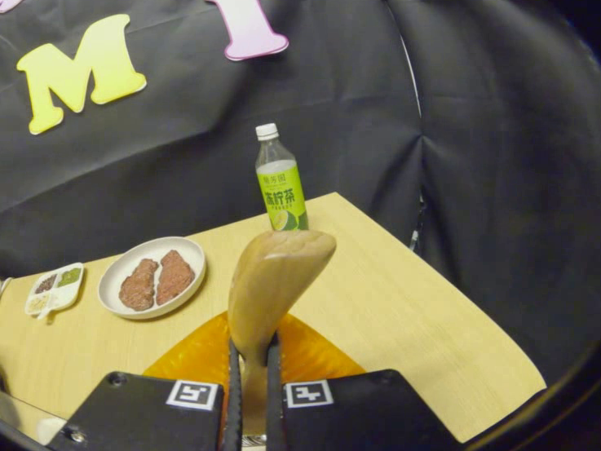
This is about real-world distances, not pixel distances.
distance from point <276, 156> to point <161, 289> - 0.282 m
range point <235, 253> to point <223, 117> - 0.372 m
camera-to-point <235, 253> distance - 0.428 m
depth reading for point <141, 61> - 0.410 m
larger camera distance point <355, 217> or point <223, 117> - point <223, 117>
